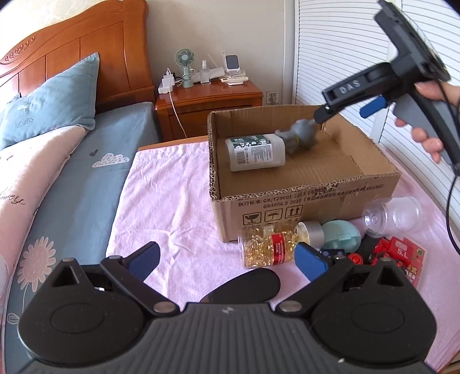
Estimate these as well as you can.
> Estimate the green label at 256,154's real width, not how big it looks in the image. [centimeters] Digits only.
5.5
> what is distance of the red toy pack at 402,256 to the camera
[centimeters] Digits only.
17.2
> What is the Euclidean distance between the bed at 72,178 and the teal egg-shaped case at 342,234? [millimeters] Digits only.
683
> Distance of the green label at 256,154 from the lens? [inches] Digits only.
11.8
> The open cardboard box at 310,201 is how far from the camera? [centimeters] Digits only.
22.2
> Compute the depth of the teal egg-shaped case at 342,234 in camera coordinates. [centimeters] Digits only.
22.6
